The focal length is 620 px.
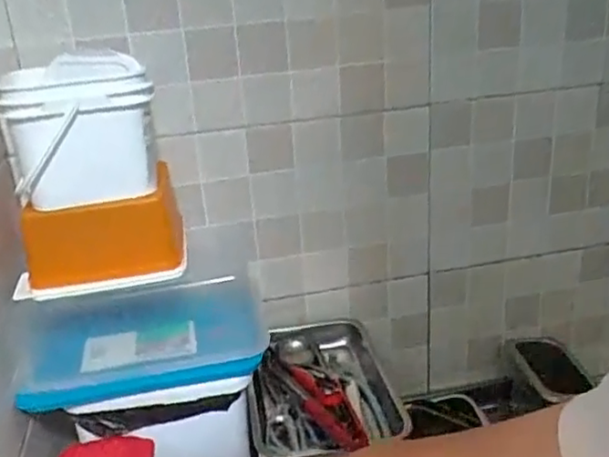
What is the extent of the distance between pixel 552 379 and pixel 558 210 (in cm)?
33.1

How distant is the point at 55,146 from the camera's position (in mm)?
717

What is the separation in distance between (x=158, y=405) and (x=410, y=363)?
51.3cm

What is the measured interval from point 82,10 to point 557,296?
0.897 meters

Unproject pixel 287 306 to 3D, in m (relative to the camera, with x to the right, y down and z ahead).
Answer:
(-0.029, 0.134, 1.072)

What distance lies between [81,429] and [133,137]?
0.386 metres

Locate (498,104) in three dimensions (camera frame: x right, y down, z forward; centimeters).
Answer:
(30.1, -19.3, 97.4)

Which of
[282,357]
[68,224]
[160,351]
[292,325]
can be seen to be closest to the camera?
[68,224]

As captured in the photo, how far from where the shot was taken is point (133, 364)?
0.811 meters

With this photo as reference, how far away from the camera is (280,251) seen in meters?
1.036

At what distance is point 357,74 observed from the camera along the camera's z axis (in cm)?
100.6

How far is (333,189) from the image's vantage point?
3.382 feet

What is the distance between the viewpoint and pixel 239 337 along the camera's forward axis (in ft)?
2.767

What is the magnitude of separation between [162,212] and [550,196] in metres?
0.694

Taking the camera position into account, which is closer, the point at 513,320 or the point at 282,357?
the point at 282,357

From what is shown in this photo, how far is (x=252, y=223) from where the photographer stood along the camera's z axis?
0.999 meters

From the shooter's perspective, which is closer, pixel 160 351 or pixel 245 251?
pixel 160 351

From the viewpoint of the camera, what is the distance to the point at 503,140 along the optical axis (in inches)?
39.67

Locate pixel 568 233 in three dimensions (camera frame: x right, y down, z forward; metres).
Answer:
(0.485, 0.008, 1.156)

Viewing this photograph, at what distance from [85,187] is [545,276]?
784mm

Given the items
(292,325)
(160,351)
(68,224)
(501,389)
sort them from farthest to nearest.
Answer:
(501,389), (292,325), (160,351), (68,224)

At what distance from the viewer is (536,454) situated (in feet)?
1.095

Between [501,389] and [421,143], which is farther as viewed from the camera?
[501,389]
